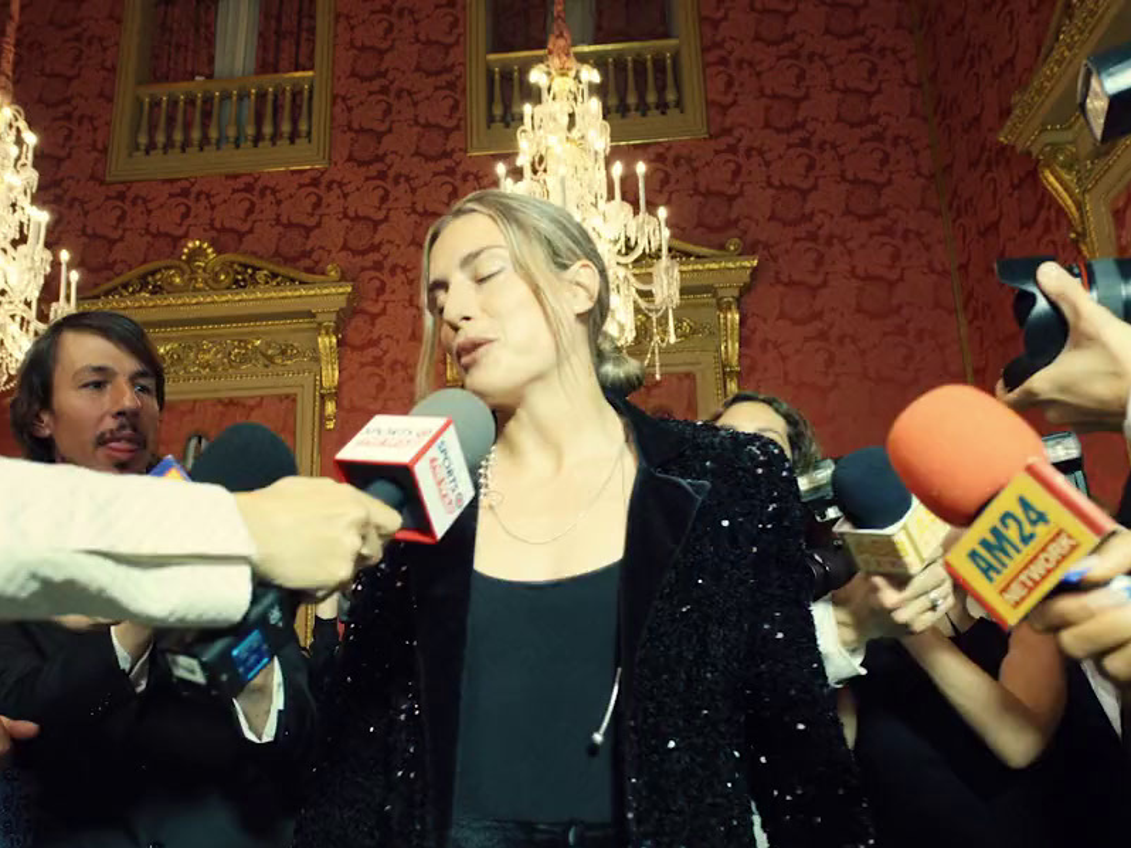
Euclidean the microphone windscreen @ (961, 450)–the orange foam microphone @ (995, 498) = 1.4 in
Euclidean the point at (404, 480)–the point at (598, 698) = 9.5 in
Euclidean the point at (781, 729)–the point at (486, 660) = 8.9 in
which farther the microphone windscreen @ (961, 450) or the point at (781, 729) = The point at (781, 729)
